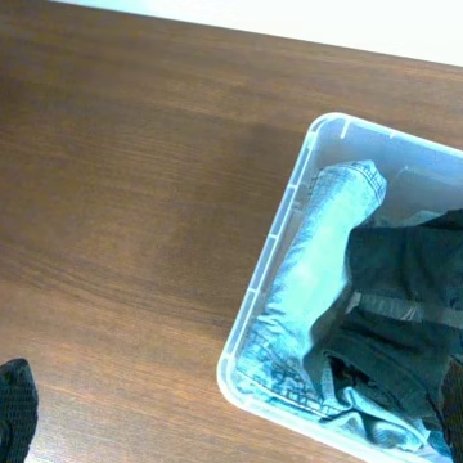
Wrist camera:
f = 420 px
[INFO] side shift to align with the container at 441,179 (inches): 7.7 right
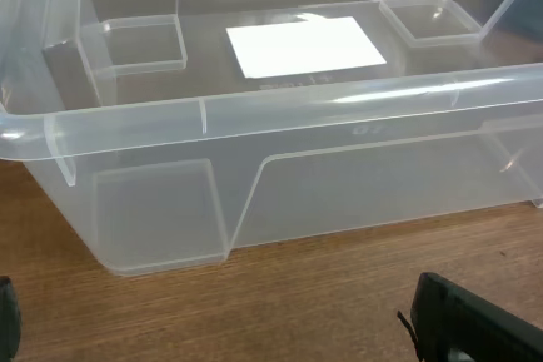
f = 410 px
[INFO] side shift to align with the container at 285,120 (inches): 1.0 right
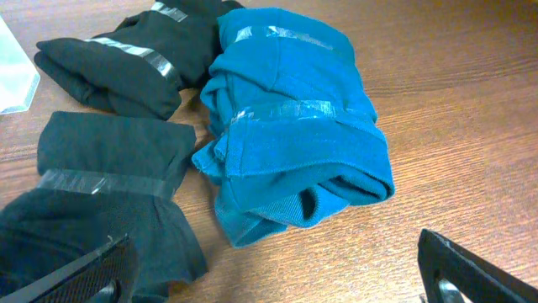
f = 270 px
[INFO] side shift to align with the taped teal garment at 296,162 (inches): 0.7 right
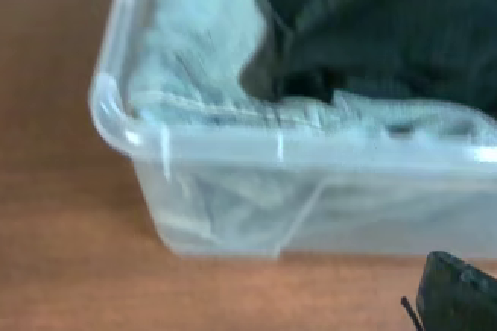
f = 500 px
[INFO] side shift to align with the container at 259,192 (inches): 1.3 right
